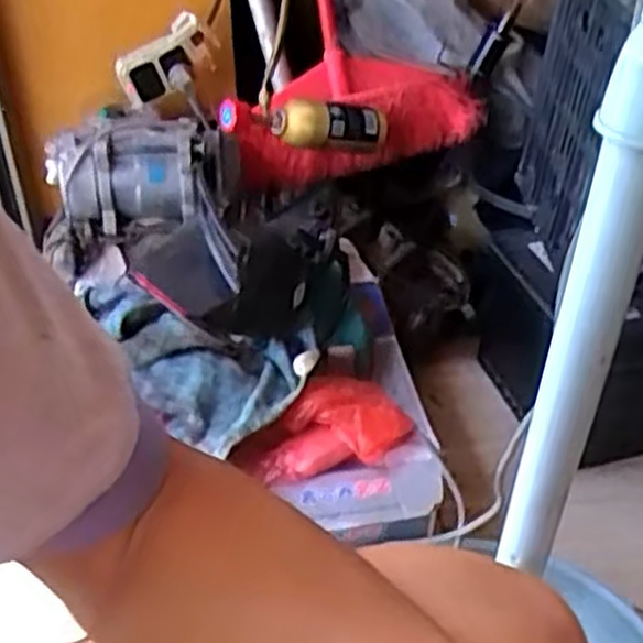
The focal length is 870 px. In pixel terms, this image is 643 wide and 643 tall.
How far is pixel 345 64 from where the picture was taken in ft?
3.699

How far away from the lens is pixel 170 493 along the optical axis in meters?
0.305

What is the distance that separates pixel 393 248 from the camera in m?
1.143

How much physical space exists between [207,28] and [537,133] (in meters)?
0.433

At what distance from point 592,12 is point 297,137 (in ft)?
1.206

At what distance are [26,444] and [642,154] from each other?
0.314 metres

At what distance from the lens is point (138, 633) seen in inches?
11.83

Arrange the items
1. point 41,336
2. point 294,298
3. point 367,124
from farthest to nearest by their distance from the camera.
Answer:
point 367,124
point 294,298
point 41,336

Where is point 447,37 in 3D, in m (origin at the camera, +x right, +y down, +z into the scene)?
(0.178, -0.399, 1.235)

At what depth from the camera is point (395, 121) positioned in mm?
1145

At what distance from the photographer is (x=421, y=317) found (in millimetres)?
1121

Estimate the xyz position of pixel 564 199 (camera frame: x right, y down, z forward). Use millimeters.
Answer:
(262, -131, 940)

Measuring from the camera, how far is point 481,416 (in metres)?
1.078

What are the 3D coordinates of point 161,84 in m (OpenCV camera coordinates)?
(-0.205, -0.304, 1.133)

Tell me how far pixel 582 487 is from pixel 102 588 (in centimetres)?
78.5

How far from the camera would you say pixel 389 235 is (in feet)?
3.748

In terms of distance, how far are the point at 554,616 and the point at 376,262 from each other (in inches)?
32.99

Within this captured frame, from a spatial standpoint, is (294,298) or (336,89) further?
(336,89)

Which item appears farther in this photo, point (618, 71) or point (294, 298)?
point (294, 298)

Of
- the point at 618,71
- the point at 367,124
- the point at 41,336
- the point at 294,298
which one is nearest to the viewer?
the point at 41,336

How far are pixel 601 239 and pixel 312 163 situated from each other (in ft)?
2.242

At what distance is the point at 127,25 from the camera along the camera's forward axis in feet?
3.616

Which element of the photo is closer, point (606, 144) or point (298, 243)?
point (606, 144)
